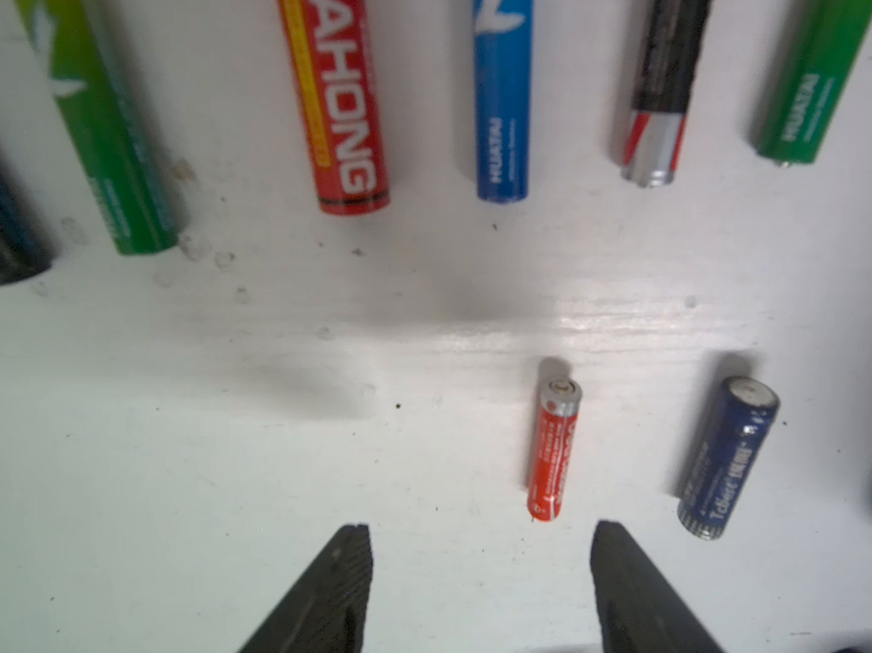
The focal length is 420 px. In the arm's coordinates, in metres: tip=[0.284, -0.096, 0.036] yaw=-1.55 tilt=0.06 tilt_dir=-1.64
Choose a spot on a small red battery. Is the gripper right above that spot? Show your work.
Small red battery: pixel (555, 449)
Where the gripper would land: (481, 444)
Gap right in the picture ≈ 0.019 m
Gap up in the picture ≈ 0.006 m
Picture right, in the arm's axes = (cos(yaw), sin(yaw)) = (cos(-1.55), sin(-1.55)) = (0.021, -1.000)
Picture up, in the arm's axes = (-sin(yaw), cos(yaw)) = (1.000, 0.021)
Move = gap right * picture right + gap up * picture up = 0.019 * (0.021, -1.000) + 0.006 * (1.000, 0.021) = (0.006, -0.019) m
New position = tip + move = (0.284, -0.096) + (0.006, -0.019) = (0.290, -0.115) m
Distance to move = sqrt(0.006^2 + (-0.019)^2) = 0.01992 m
Lined up (within 0.02 m)? 0.01992 < 0.02, so yes
